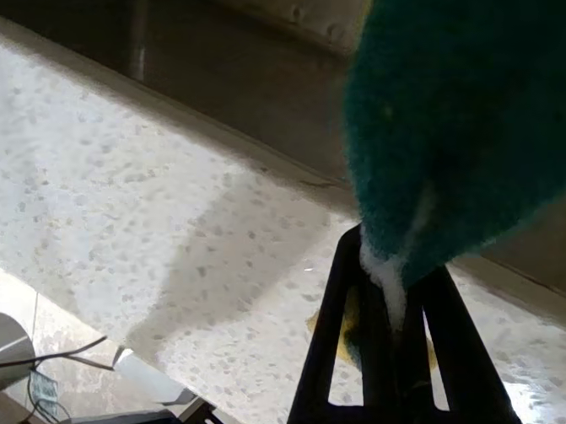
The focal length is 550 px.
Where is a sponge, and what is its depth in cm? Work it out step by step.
Pixel: (501, 104)
Edge pixels: (374, 0), (565, 191)
Size in pixels = √((565 - 374)² + (191 - 0)²) = 270 px
Real size ≈ 4.6 cm
Distance from the camera = focal length · real size / size in pixels = 550 · 4.6 / 270 = 9.4 cm
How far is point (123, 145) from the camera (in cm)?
19.4
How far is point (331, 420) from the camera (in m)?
0.08
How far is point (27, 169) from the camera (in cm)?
21.8
